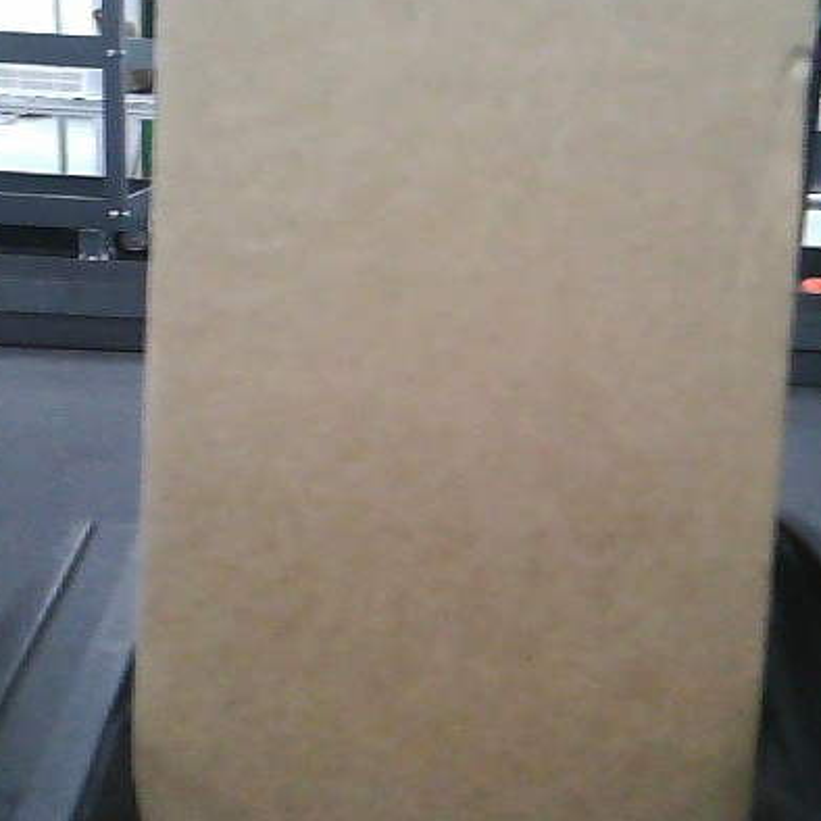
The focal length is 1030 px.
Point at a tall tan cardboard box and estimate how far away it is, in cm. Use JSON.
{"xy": [482, 103], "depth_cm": 8.3}
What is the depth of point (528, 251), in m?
0.084
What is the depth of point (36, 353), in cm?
105.6
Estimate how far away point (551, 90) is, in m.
0.083
